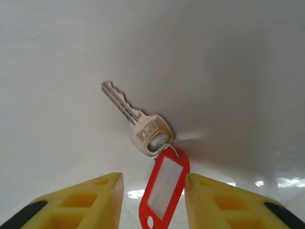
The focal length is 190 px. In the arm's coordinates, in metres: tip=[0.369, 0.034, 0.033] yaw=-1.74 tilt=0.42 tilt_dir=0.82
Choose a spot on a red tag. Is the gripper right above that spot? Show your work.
Red tag: at (163, 183)
Where the gripper would land: (160, 171)
Error right in the image ≈ 0.002 m
Error up in the image ≈ -0.006 m
Image right, in the arm's axes = (cos(yaw), sin(yaw)) = (cos(-1.74), sin(-1.74)) = (-0.168, -0.986)
Image up, in the arm's axes = (-sin(yaw), cos(yaw)) = (0.986, -0.168)
Move = error right × image right + error up × image up = 0.002 × (-0.168, -0.986) + (-0.006) × (0.986, -0.168) = (-0.006, -0.001) m
Goal = tip + move = (0.369, 0.034) + (-0.006, -0.001) = (0.363, 0.033) m
Length of the move = √((-0.006)² + (-0.001)²) = 0.006 m
Lined up (within 0.02 m)? 0.006 < 0.02, so yes
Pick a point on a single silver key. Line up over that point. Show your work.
Single silver key: at (138, 125)
Where the gripper would land: (160, 171)
Error right in the image ≈ -0.016 m
Error up in the image ≈ 0.023 m
Image right, in the arm's axes = (cos(yaw), sin(yaw)) = (cos(-1.74), sin(-1.74)) = (-0.168, -0.986)
Image up, in the arm's axes = (-sin(yaw), cos(yaw)) = (0.986, -0.168)
Move = error right × image right + error up × image up = -0.016 × (-0.168, -0.986) + 0.023 × (0.986, -0.168) = (0.025, 0.012) m
Goal = tip + move = (0.369, 0.034) + (0.025, 0.012) = (0.394, 0.046) m
Length of the move = √(0.025² + 0.012²) = 0.028 m
Already lined up (within 0.02 m)? 0.028 ≥ 0.02, so no
